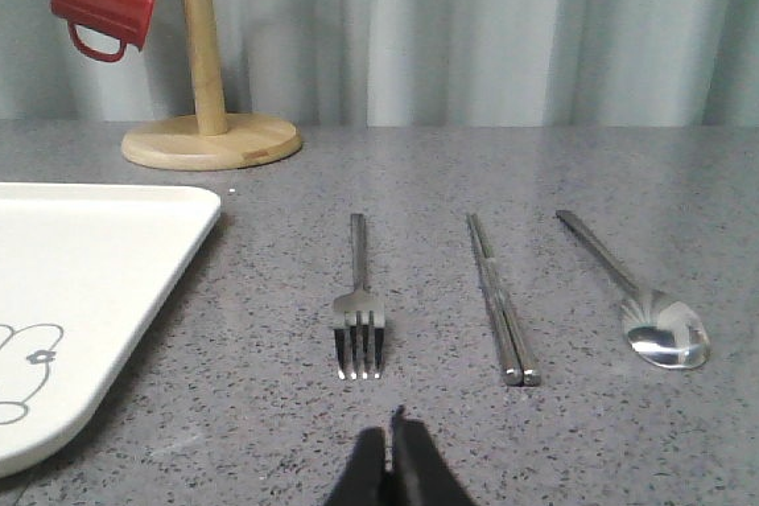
<question>Operator check: the fork located at x=357, y=311 left or right of TCP? Tell me briefly.</question>
<answer>I'm going with left.</answer>
<question>How far must you still advance to be level with the fork located at x=357, y=311? Tell me briefly.</question>
<answer>17.2 cm ahead.</answer>
<question>By how much, and which way, is the tray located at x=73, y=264 off to the side of the gripper? Tell me briefly.</question>
<answer>Close to 17.3 cm to the left.</answer>
<question>In gripper-forward terms, how far away is the tray from the tips? Tell me briefly.</question>
<answer>I'd say 24.1 cm.</answer>
